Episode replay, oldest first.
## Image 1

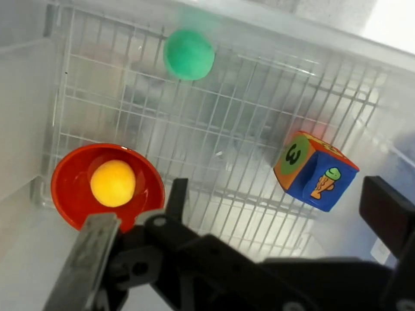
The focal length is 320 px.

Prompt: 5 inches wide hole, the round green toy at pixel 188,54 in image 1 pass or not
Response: Yes

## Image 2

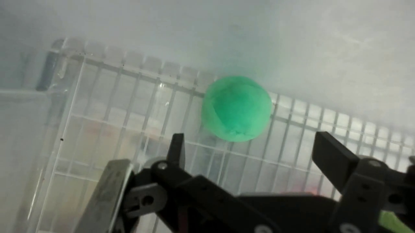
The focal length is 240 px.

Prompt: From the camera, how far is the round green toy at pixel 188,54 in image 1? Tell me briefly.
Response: Roughly 14.9 inches from the viewpoint.

